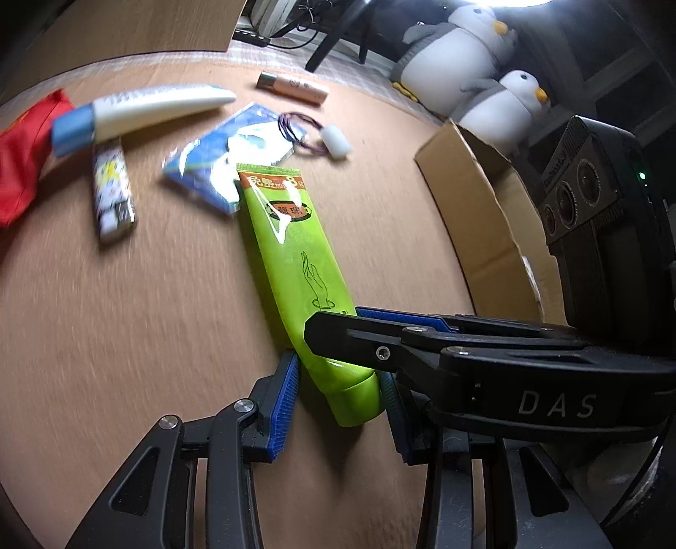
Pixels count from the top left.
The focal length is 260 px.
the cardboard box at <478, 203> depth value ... 19.8 centimeters
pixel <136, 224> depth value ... 10.8 centimeters
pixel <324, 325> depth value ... 10.0 centimeters
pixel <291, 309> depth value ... 11.8 centimeters
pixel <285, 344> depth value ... 13.0 centimeters
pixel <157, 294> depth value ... 10.6 centimeters
